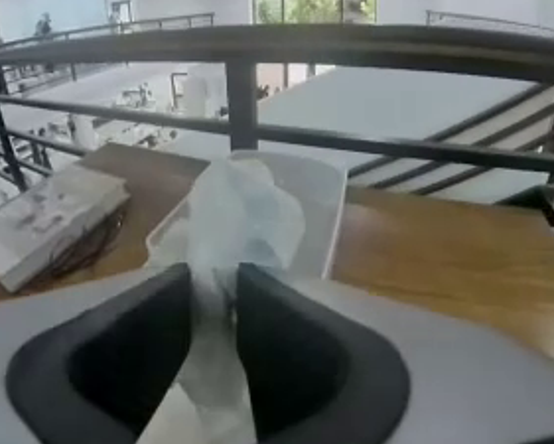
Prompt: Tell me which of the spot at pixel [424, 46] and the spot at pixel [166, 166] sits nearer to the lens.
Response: The spot at pixel [424, 46].

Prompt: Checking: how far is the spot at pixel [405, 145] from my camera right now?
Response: 23.3 inches.

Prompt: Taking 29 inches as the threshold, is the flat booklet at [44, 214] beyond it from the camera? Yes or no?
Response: No.

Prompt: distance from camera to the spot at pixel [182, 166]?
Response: 25.0 inches.

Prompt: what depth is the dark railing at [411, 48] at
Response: 17.4 inches.

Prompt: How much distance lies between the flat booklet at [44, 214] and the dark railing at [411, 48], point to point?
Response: 27.1 inches.

